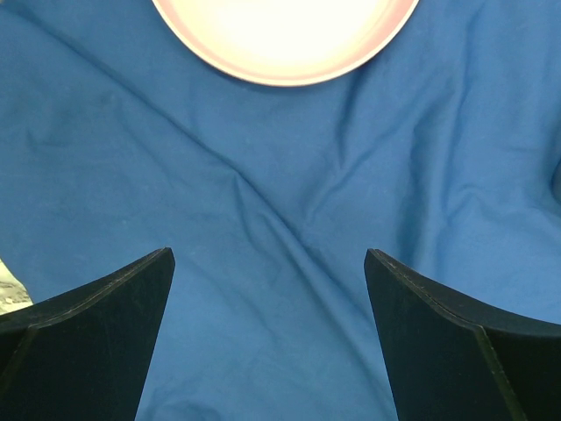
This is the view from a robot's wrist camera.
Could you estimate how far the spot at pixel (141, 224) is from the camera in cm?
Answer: 28.5
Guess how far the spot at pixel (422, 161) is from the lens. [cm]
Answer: 27.6
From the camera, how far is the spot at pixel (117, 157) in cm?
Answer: 27.6
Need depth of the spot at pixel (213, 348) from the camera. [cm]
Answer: 30.6
